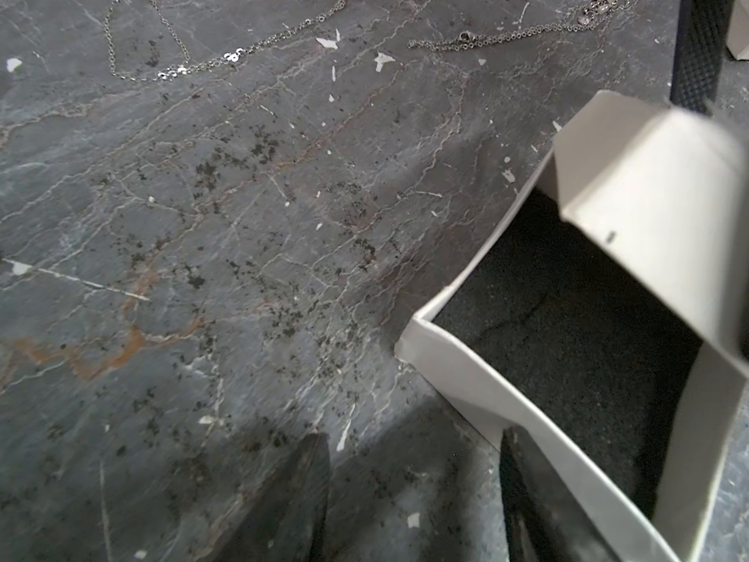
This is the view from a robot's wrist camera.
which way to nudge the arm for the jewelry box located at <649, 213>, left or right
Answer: Right.
